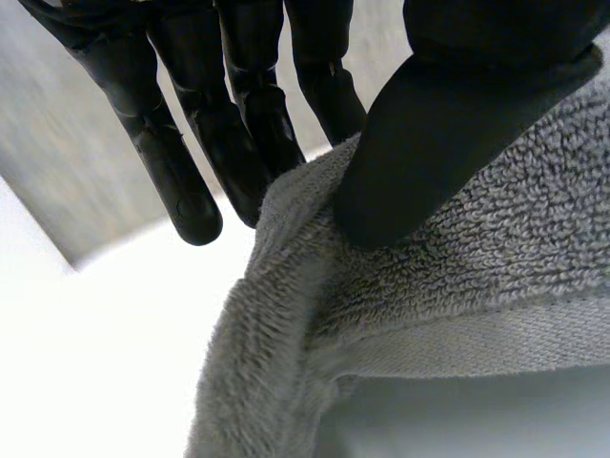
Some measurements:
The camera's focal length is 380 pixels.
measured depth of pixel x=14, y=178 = 600 mm.
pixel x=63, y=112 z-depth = 590 mm.
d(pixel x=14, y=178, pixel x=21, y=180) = 9 mm.
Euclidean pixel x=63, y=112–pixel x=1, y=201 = 165 mm.
